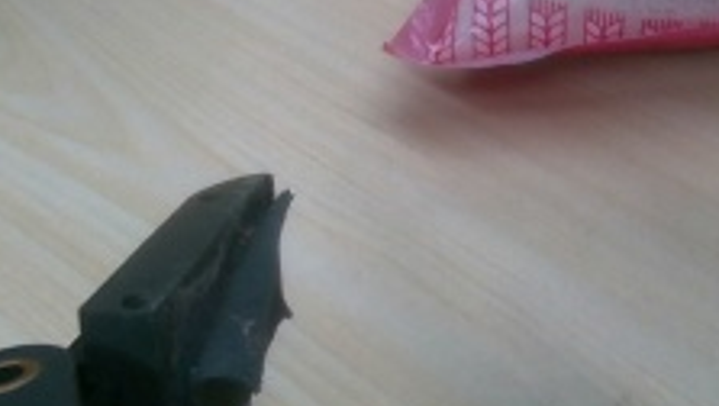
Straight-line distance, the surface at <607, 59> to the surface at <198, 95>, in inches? 4.1
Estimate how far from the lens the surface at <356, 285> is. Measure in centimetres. 15.1
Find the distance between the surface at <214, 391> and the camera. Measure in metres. 0.076
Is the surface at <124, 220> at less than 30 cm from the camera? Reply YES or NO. YES
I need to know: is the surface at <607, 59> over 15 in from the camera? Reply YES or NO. NO
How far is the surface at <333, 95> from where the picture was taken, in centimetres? 17.7
